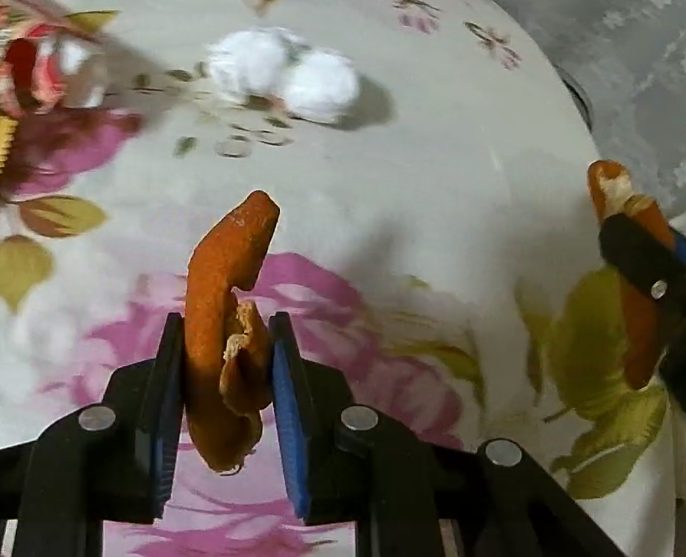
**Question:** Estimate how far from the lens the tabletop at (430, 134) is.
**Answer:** around 24.3 cm

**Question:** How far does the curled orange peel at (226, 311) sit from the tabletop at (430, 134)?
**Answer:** around 18.1 cm

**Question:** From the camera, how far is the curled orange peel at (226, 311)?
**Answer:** around 10.0 cm

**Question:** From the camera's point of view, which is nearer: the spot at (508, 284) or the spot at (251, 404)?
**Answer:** the spot at (251, 404)

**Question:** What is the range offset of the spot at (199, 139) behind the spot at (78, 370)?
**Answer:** around 4.1 cm

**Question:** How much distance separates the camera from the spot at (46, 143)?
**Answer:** around 17.2 cm

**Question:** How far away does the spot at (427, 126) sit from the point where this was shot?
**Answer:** around 24.4 cm

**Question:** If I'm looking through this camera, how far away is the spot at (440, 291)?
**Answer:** around 21.9 cm

